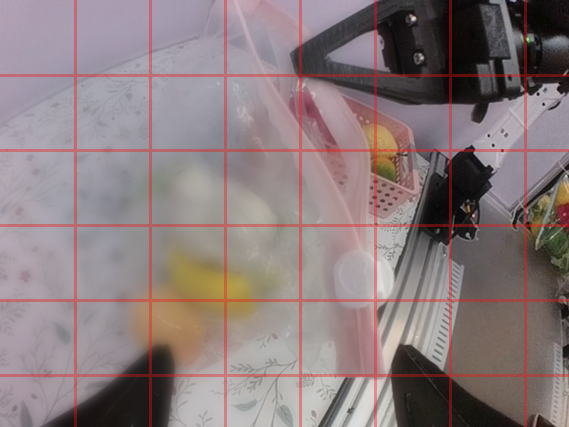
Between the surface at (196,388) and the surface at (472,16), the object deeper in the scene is the surface at (196,388).
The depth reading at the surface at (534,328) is 17 inches.
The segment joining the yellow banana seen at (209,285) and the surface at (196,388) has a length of 5 inches.
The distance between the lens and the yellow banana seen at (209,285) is 9 inches.
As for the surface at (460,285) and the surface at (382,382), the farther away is the surface at (460,285).
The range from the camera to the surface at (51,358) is 9 inches.
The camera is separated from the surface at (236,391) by 11 inches.
